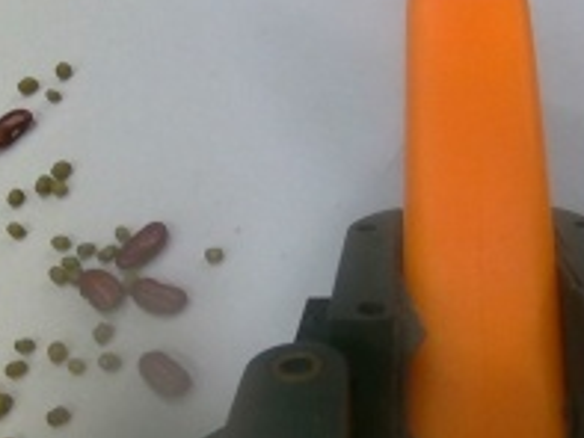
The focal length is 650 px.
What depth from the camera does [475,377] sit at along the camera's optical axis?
0.254ft

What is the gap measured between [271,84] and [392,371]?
5.86 inches

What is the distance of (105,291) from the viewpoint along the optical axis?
18.4cm

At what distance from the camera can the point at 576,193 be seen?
0.548 feet

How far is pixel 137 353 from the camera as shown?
175mm

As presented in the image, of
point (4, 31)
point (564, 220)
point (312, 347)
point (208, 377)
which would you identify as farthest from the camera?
point (4, 31)

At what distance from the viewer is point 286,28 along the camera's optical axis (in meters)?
0.220

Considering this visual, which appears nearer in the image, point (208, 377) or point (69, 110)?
point (208, 377)

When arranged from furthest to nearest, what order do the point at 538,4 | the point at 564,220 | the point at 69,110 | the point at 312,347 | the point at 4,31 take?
the point at 4,31 > the point at 69,110 > the point at 538,4 > the point at 564,220 > the point at 312,347

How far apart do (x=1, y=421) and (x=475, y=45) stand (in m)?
0.150

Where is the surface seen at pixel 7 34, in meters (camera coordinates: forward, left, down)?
(0.247, 0.098, -0.065)

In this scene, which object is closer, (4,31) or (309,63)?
(309,63)

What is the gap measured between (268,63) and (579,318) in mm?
160

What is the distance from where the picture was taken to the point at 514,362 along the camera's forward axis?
7.7cm

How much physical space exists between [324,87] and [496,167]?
0.126 metres

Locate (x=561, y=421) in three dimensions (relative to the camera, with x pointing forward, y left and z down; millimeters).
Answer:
(76, -34, 26)

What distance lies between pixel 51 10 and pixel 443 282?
0.213 meters

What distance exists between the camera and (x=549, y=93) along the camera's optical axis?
0.605 feet

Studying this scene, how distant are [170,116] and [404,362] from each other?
0.150 m

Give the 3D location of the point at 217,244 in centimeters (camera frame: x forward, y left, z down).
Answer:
(18.5, 2.0, 0.7)

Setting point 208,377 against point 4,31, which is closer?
point 208,377

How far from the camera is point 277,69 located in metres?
0.212

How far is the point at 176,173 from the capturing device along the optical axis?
0.201 m
